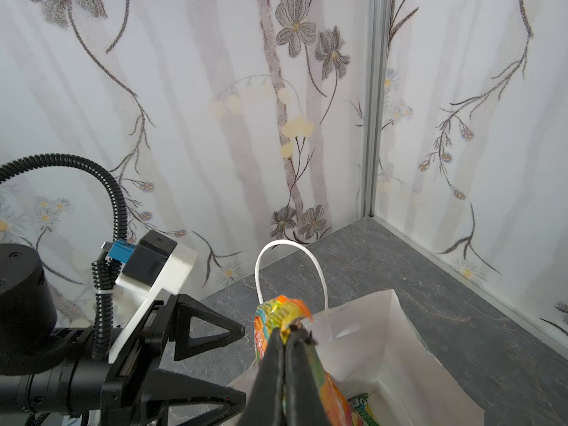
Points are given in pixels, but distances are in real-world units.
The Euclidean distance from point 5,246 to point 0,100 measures 0.315 m.
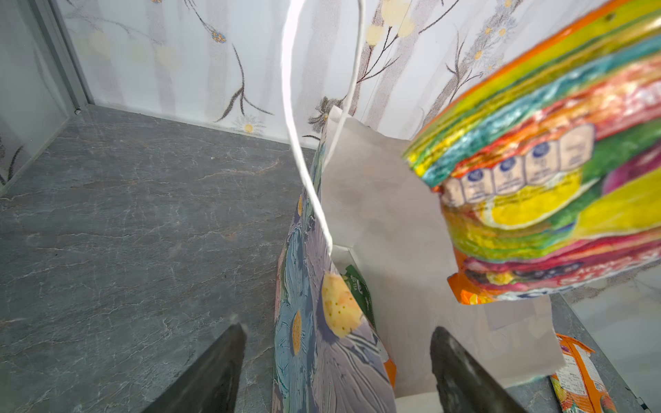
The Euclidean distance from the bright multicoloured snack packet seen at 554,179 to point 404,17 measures 0.554 m.
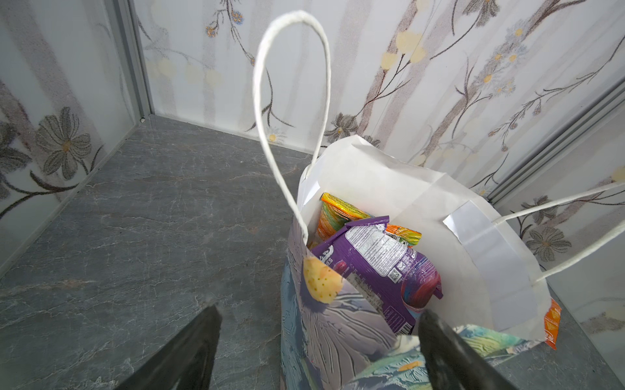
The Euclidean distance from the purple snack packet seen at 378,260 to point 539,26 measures 0.683 m.
